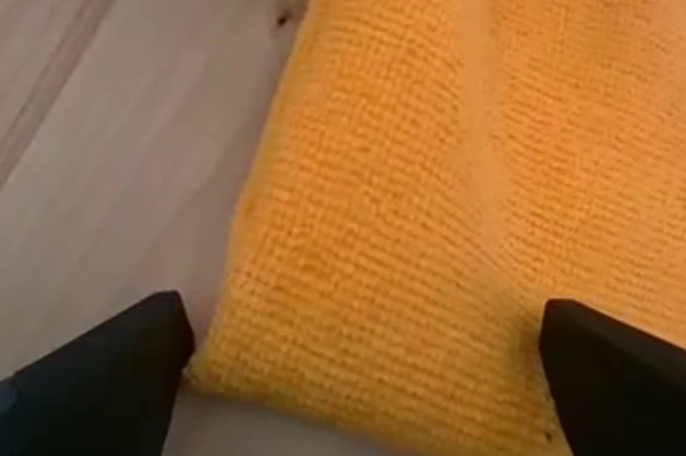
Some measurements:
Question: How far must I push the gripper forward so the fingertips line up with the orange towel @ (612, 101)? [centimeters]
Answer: That'd be 3.9 centimeters.

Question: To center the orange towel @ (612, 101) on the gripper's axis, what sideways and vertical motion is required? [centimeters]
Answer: Move 5.4 centimeters to the right and 3.4 centimeters up.

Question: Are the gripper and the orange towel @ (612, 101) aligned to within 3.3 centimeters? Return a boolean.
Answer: false

